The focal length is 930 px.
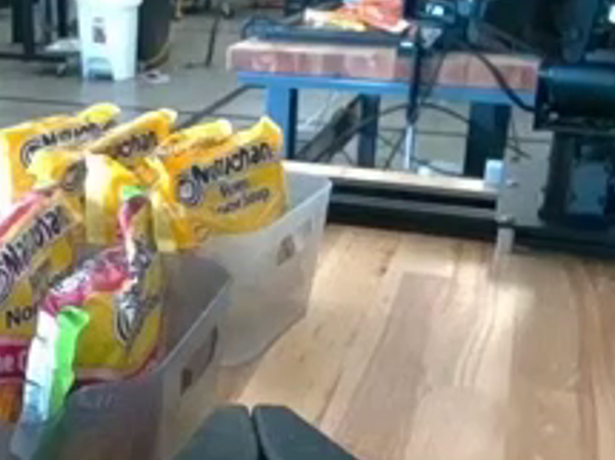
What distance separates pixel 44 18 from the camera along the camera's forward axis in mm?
5588

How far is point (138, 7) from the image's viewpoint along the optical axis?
5.400 metres

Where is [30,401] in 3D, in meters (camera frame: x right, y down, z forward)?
(-0.105, 0.065, 0.338)

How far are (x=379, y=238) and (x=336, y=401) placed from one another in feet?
0.910

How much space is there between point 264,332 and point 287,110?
4.583 feet

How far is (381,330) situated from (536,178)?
0.295m

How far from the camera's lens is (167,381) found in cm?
35.3

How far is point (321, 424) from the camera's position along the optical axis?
0.469 metres

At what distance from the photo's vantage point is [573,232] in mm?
737

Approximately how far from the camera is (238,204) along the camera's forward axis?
55.1cm

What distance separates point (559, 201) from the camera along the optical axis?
2.474 ft

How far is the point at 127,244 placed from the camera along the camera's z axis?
0.392 meters

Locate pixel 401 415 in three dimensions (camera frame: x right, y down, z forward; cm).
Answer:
(4.7, 9.6, 48.5)

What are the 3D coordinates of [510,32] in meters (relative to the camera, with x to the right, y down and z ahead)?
(0.113, -0.112, 0.558)

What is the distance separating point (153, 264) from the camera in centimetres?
40.0

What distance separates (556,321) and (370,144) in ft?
7.612

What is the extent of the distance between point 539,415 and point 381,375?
8.5cm
